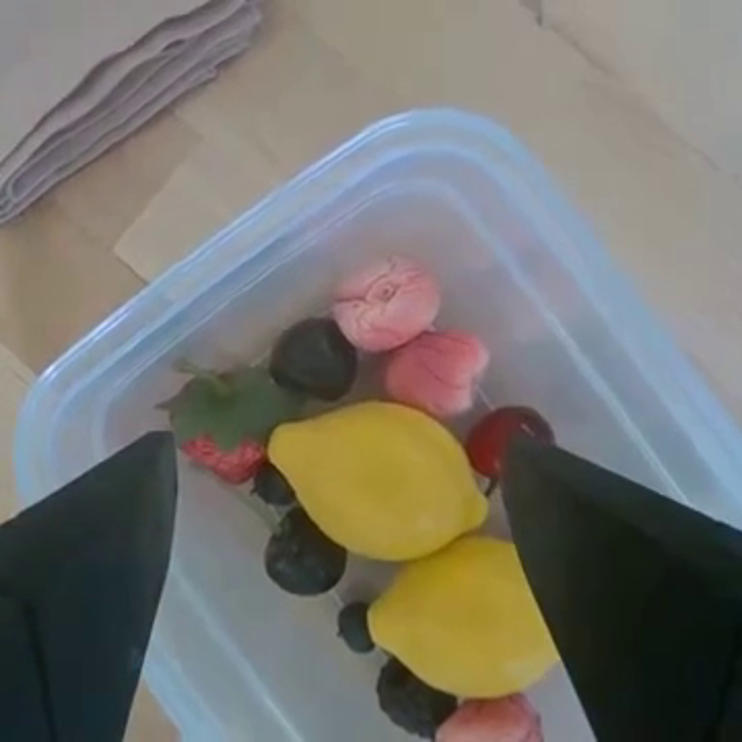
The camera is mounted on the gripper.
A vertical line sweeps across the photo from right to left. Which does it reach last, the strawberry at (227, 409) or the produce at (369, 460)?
the strawberry
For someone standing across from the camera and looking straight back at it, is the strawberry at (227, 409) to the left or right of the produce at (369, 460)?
right
